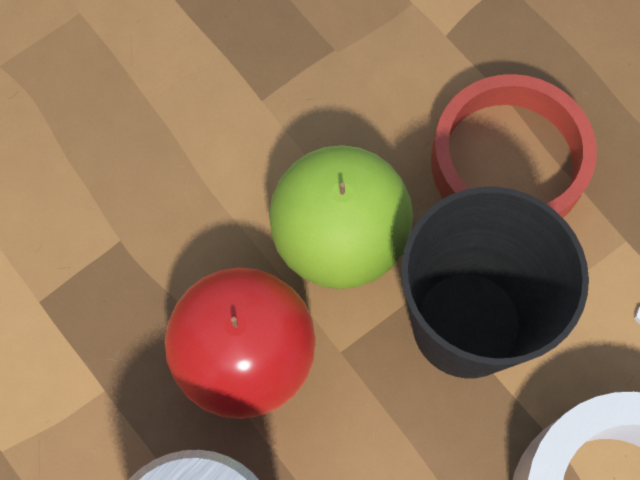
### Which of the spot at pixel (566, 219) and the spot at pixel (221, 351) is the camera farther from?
The spot at pixel (566, 219)

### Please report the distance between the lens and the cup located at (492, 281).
56.3 cm

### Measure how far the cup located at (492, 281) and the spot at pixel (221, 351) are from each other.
16.7 cm

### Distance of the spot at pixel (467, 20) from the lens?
62.4 cm

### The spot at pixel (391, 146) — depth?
59.6 cm

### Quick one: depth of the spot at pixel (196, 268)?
57.0 cm

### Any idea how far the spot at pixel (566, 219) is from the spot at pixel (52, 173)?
30.0 cm

